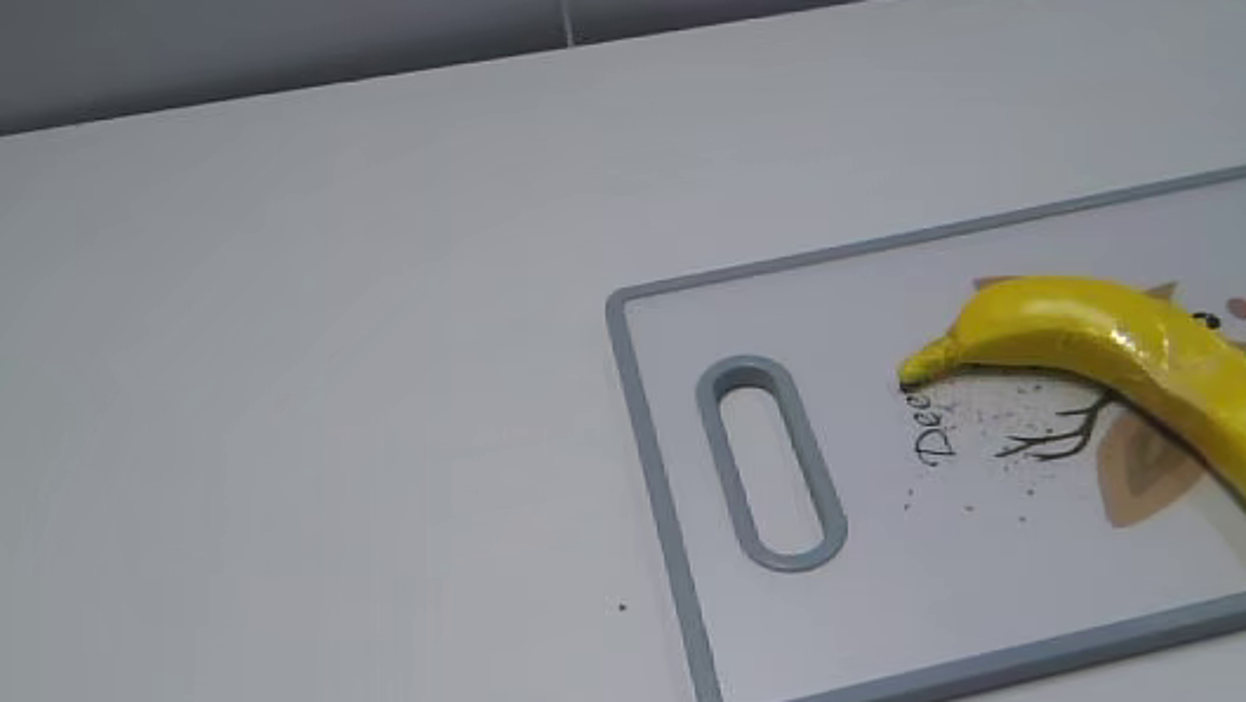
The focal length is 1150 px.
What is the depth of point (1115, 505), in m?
0.42
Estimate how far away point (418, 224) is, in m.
0.56
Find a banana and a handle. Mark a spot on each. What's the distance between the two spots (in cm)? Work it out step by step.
Banana: at (1096, 328), depth ≈ 44.2 cm
Handle: at (740, 373), depth ≈ 48.1 cm
Gap across the image ≈ 13.7 cm
Depth gap = 48.1 − 44.2 = 3.9 cm
Straight-line distance = √(gap across the image² + depth gap²) = √(13.7² + 3.9²) = 14.2 cm
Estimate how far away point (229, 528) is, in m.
0.45
